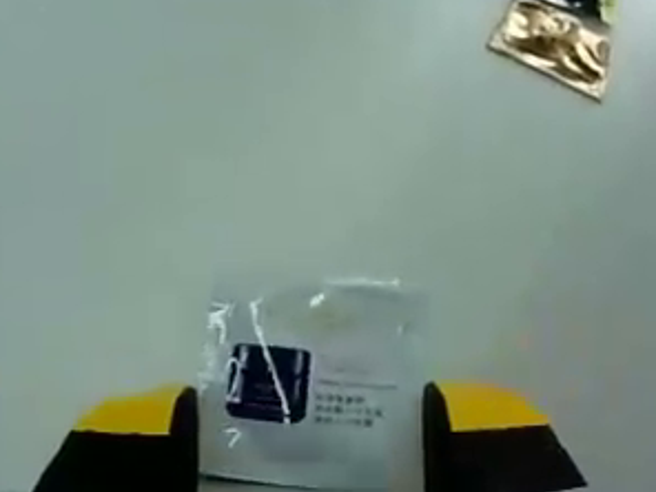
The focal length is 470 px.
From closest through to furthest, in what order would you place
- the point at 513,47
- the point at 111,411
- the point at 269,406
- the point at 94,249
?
the point at 111,411
the point at 269,406
the point at 94,249
the point at 513,47

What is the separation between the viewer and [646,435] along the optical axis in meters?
0.119

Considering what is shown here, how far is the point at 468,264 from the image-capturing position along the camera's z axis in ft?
0.486

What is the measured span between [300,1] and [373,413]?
0.635 ft

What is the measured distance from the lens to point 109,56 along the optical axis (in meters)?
0.192

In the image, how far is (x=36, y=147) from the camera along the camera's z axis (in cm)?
16.6

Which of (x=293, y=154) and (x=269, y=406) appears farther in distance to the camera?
(x=293, y=154)

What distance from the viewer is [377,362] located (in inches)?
5.23

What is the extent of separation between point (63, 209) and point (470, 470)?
15.3 cm

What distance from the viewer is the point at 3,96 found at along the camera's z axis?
18.0cm

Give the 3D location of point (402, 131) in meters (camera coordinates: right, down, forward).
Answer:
(0.029, -0.043, 0.174)

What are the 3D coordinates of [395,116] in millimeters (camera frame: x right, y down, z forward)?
(27, -50, 178)

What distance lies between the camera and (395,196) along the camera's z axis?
16.0cm

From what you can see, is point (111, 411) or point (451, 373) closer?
point (111, 411)

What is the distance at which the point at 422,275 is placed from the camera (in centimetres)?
14.6

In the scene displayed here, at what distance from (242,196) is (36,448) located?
10.9 centimetres

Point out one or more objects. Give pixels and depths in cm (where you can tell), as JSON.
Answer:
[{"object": "tabletop", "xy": [83, 105], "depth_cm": 17.7}, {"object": "clear sachet", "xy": [313, 380]}]

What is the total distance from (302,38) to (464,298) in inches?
5.34
